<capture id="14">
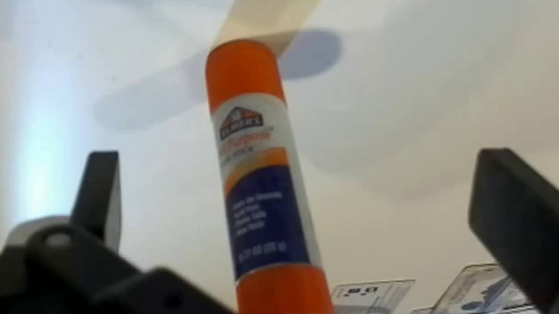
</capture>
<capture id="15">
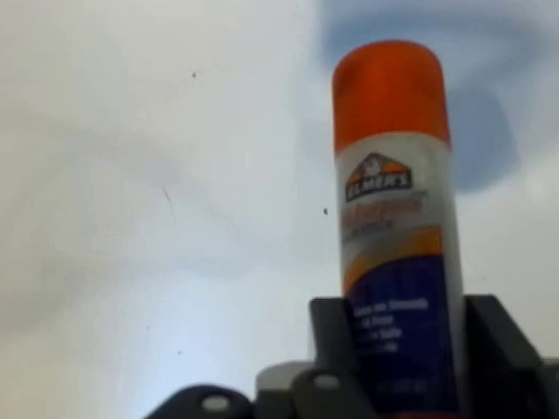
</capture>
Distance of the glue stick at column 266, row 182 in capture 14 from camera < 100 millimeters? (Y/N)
N.

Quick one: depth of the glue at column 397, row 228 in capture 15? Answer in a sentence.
Looking through the camera, the glue at column 397, row 228 in capture 15 is about 165 millimeters away.

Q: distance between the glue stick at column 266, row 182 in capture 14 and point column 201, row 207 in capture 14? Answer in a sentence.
The distance of the glue stick at column 266, row 182 in capture 14 from point column 201, row 207 in capture 14 is about 132 millimeters.

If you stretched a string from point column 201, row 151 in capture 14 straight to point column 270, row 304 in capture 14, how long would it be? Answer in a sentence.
Point column 201, row 151 in capture 14 and point column 270, row 304 in capture 14 sit about 118 millimeters from each other.

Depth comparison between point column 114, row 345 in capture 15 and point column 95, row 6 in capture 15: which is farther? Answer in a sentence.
Looking at point column 114, row 345 in capture 15 and point column 95, row 6 in capture 15, the one further back is point column 114, row 345 in capture 15.

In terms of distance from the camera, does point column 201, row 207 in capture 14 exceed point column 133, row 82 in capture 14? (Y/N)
Y.

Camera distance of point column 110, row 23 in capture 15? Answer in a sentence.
From where the picture was taken, point column 110, row 23 in capture 15 is about 242 millimeters away.

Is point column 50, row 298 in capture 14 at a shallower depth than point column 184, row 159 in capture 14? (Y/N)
Y.

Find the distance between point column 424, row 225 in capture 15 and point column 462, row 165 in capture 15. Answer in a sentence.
Point column 462, row 165 in capture 15 lies at a distance from point column 424, row 225 in capture 15 of about 103 millimeters.

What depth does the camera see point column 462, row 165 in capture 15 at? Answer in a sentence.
Looking through the camera, point column 462, row 165 in capture 15 is about 262 millimeters away.

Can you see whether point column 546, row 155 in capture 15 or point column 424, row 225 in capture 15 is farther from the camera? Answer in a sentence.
In terms of distance to the camera, between point column 546, row 155 in capture 15 and point column 424, row 225 in capture 15 the larger belongs to point column 546, row 155 in capture 15.

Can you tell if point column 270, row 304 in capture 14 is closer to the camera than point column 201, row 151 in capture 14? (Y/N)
Y.

